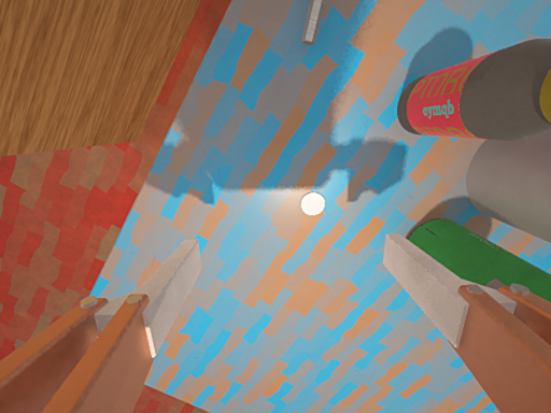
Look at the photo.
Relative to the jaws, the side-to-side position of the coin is 2.4cm right.
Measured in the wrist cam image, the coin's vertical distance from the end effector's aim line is 0.5cm up.
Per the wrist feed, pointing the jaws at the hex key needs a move up.
